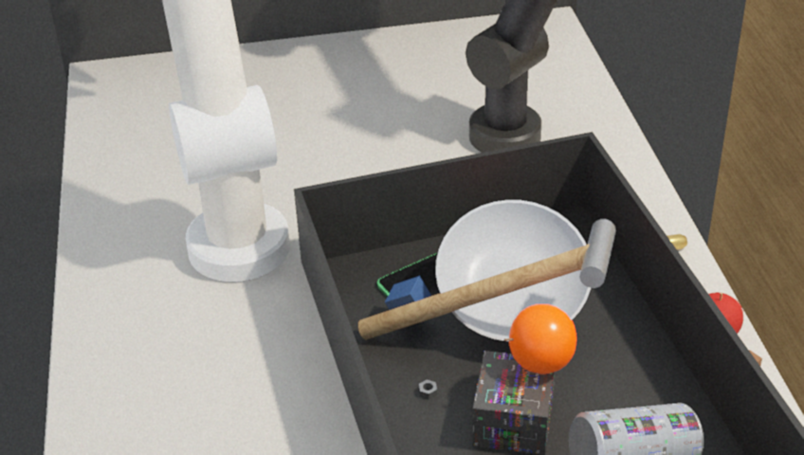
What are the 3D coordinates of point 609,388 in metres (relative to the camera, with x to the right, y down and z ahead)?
(0.238, 0.185, 1.449)

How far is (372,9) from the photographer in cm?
208.8

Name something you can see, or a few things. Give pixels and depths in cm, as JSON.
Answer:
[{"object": "nut", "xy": [429, 386], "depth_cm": 145.3}, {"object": "box", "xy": [511, 406], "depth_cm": 134.9}]

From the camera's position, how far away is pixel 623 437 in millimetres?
1231

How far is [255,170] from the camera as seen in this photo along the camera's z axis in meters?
1.559

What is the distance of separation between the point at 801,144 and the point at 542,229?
73.7cm

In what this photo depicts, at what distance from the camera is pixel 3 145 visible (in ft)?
11.167

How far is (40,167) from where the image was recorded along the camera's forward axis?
3.320 meters

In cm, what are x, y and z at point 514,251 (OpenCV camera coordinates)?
(13.8, 3.0, 155.0)

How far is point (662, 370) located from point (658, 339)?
0.051m

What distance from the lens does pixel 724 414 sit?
55.02 inches

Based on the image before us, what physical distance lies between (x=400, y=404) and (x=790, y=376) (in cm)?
107.0

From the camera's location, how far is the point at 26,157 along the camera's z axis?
3355mm

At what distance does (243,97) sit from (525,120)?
0.473 m

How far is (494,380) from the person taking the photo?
1379mm

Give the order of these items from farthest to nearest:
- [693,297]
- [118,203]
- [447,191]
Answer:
[118,203]
[447,191]
[693,297]

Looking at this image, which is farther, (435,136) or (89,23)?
(89,23)
